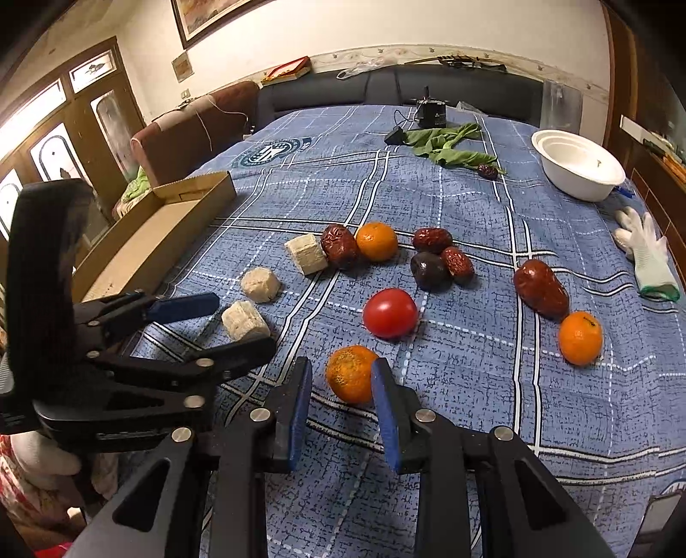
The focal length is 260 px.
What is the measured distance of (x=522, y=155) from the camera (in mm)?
292

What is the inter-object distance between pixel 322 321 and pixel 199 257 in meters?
0.170

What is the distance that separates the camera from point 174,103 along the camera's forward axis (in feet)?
5.943

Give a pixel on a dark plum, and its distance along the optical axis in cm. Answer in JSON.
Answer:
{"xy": [430, 271], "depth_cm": 16.8}

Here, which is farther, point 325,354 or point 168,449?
point 325,354

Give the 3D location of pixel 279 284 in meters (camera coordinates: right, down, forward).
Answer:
(-0.047, -0.009, 0.203)

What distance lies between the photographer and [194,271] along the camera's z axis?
238 millimetres

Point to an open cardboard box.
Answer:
(172,223)

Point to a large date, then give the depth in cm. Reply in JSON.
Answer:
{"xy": [541, 289], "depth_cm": 13.6}

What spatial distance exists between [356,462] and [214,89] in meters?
2.610

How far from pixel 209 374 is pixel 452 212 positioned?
0.234m

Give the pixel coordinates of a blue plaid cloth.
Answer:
(450, 412)

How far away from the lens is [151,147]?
1.015 metres

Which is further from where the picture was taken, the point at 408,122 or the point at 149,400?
the point at 408,122

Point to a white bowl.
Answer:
(577, 165)

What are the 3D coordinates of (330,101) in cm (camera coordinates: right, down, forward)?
(-4.5, -104.4, 113.0)

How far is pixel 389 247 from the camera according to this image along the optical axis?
0.620 feet

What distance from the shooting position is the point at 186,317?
0.169 metres

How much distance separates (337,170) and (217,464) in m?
0.324

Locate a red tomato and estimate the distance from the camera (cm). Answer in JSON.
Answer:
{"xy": [390, 312], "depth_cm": 14.4}

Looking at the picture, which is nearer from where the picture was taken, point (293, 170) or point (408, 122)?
point (293, 170)

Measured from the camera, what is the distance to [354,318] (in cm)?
17.2

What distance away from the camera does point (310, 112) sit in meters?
0.575
